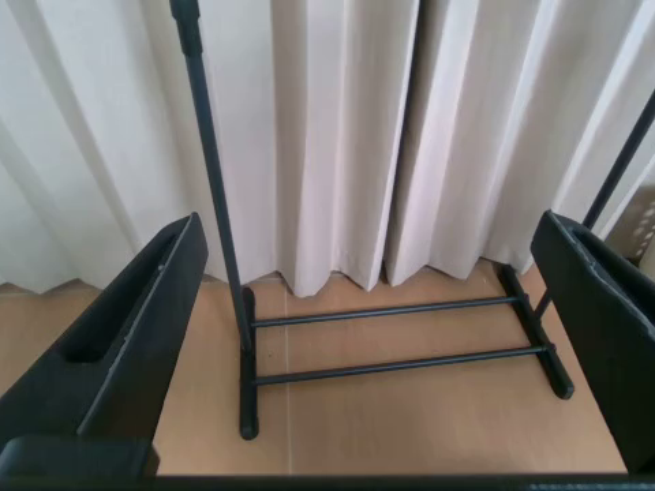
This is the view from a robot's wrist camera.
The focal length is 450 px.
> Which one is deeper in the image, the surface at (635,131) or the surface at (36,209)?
It's the surface at (36,209).
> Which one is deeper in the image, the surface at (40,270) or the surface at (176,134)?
It's the surface at (40,270).
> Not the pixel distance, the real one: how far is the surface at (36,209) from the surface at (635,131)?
Approximately 126.7cm.
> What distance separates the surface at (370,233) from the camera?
113.6cm.
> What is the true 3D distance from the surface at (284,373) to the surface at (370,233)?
Just about 41.0cm.
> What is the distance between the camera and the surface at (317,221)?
I'd estimate 109.5cm.
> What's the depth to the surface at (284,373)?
112.1cm or so.
